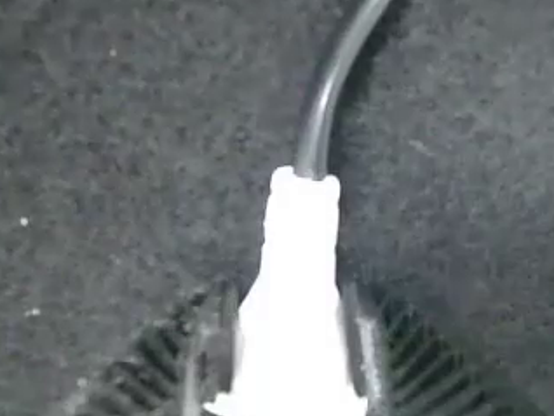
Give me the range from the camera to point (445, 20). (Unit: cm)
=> Approx. 10.0cm.
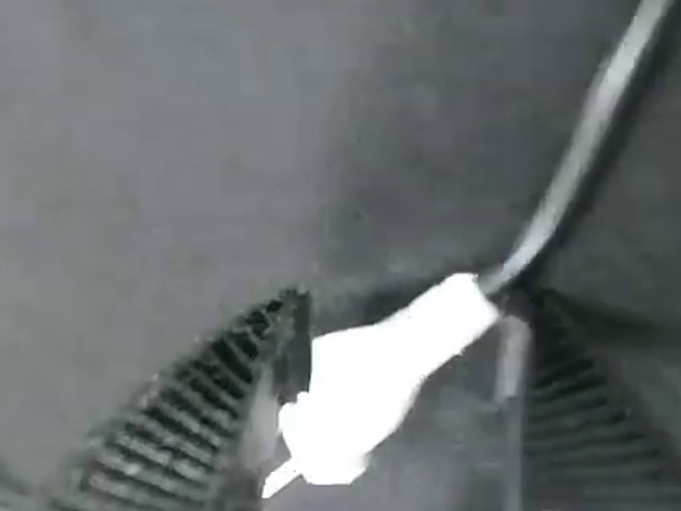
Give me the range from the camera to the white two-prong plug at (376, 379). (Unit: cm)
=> Approx. 11.6cm.
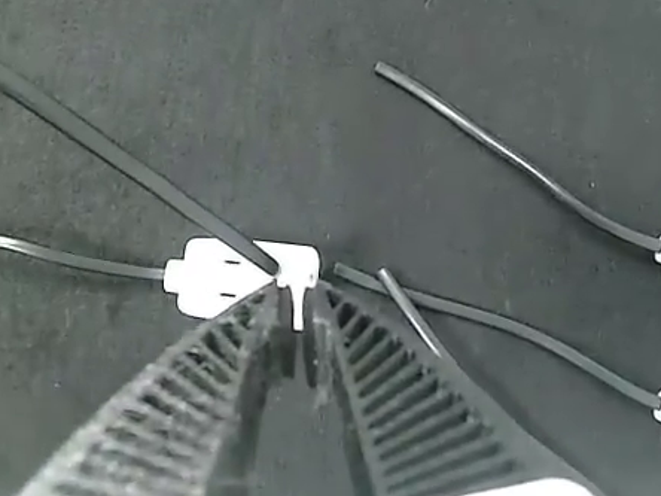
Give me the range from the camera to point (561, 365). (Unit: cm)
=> Approx. 25.7cm.
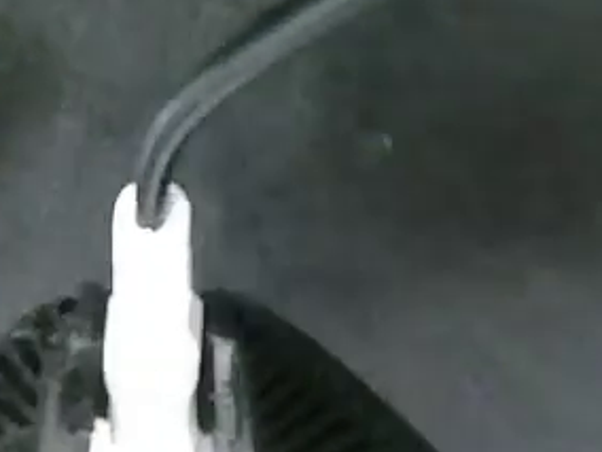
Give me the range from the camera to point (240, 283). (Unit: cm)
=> Approx. 15.7cm.
